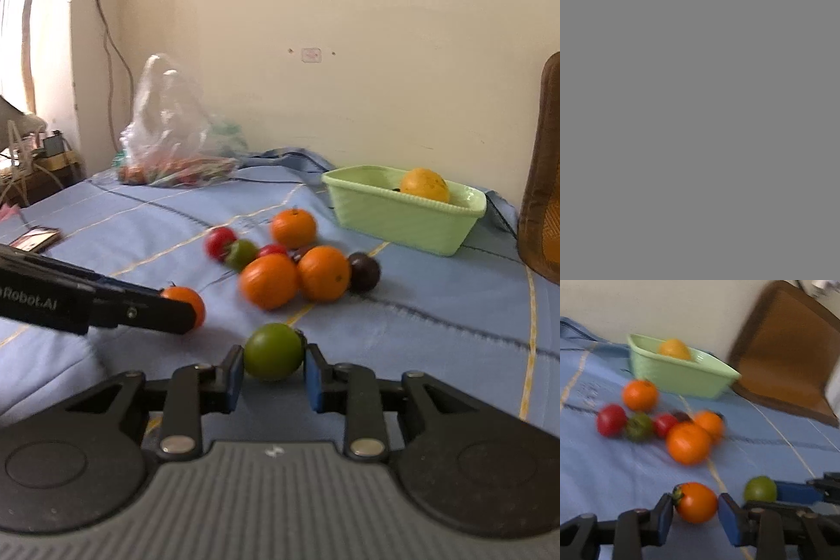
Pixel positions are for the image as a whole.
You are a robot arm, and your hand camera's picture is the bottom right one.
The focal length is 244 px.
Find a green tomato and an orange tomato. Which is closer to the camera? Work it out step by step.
Green tomato: pixel (760, 489), depth ≈ 18.6 cm
Orange tomato: pixel (696, 502), depth ≈ 14.1 cm
Compare the depths: 14.1 < 18.6
Answer: orange tomato
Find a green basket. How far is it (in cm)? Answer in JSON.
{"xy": [681, 375], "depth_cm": 32.7}
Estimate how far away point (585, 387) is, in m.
0.267
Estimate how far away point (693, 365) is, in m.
0.314
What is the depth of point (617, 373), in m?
0.321
